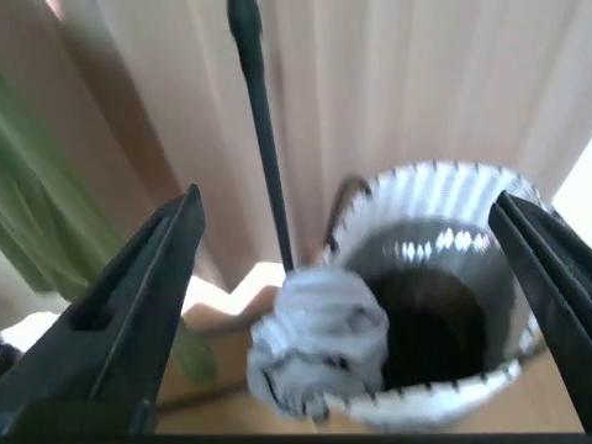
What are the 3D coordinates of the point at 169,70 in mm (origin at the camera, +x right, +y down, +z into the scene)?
(-186, -224, 605)

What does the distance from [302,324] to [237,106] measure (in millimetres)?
374

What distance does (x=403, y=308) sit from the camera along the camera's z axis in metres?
0.915

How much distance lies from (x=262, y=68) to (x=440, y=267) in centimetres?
57.4

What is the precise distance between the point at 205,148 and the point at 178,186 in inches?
4.31

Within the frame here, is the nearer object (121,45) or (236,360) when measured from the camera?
(121,45)

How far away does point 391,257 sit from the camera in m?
0.889

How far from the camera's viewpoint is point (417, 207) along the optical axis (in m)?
0.788

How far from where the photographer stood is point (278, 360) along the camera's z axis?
1.687ft

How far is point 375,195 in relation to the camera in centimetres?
70.6

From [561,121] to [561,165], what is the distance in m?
0.159

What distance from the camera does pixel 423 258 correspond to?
0.892m

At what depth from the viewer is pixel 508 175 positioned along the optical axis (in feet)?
2.304

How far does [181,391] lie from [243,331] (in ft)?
0.600

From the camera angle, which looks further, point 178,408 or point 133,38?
point 178,408

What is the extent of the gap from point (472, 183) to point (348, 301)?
0.377m

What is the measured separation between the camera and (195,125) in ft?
2.252

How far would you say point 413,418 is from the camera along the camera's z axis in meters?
0.570

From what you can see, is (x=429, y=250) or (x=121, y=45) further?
(x=429, y=250)

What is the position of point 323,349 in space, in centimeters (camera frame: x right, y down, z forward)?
(3.6, 16.1, 50.4)

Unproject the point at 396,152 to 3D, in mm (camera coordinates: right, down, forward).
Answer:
(206, -142, 806)
